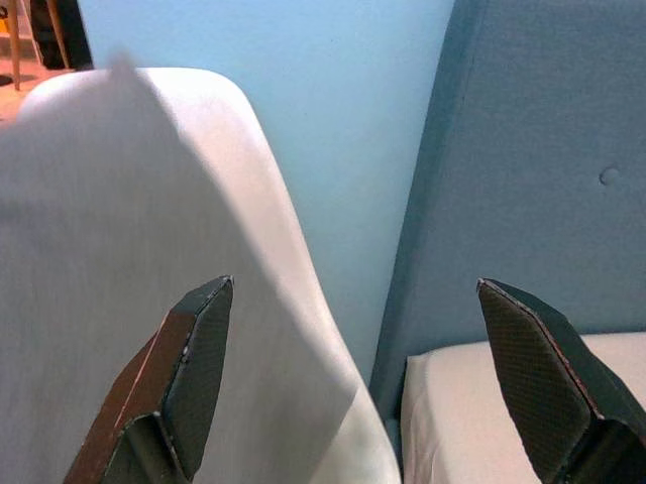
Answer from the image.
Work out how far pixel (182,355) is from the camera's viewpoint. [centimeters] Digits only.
7.7
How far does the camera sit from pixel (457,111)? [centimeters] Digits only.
44.7
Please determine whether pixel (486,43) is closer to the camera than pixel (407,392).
yes
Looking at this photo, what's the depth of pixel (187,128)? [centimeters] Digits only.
46.0
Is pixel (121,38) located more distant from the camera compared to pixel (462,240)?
no
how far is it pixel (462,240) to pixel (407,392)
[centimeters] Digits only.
25.9
